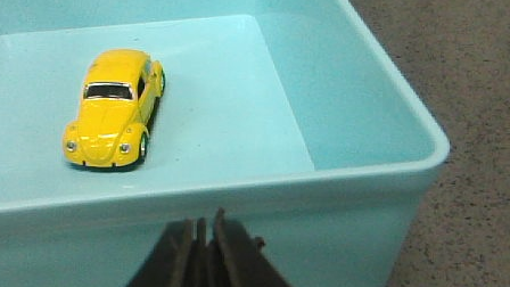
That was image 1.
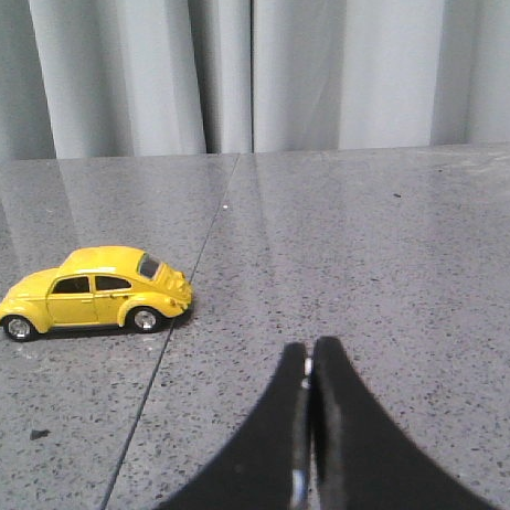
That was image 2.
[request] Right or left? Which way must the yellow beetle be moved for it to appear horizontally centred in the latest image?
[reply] right
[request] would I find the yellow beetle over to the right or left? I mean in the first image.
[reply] left
